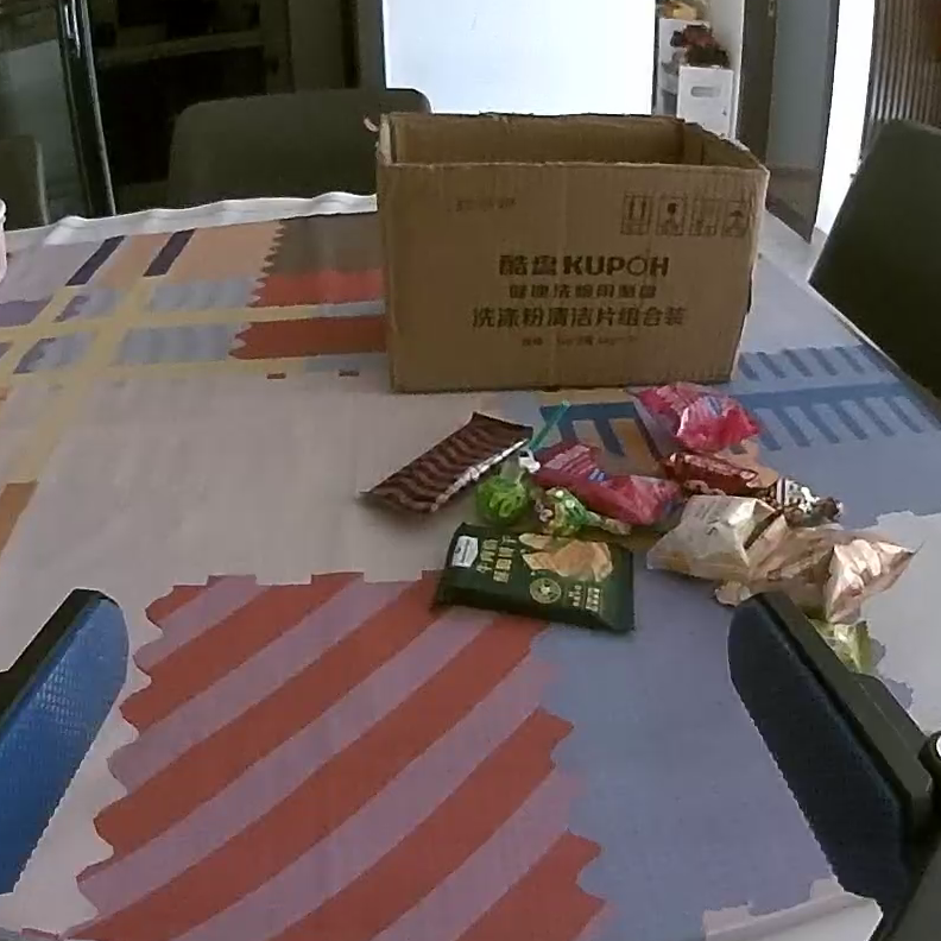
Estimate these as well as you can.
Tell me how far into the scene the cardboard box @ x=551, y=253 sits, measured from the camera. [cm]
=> Maybe 41.3 centimetres.
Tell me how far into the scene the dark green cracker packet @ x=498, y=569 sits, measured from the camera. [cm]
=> Maybe 32.0 centimetres.
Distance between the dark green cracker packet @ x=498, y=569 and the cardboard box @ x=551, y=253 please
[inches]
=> Roughly 7.4 inches.
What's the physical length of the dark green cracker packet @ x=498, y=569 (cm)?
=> close to 8.6 centimetres
